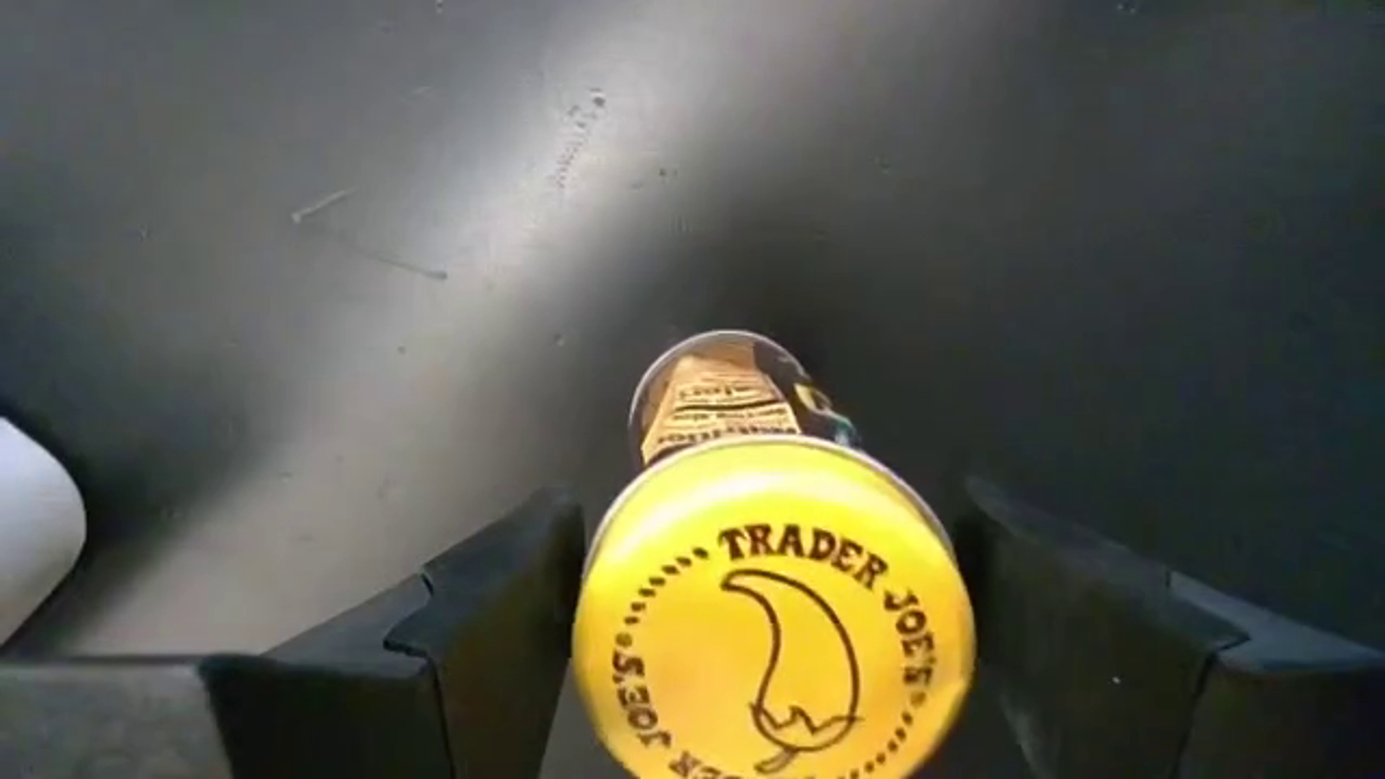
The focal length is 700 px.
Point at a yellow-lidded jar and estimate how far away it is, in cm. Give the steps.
Location: (775, 639)
Opposite edges: (591, 556), (951, 556)
Apparent span = 951 - 591 = 360 px
Physical span ≈ 3.9 cm
Distance from the camera = focal length * physical span / apparent span = 700 * 3.9 / 360 = 7.6 cm
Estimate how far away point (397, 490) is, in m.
0.183
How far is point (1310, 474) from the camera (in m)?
0.189
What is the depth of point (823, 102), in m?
0.163
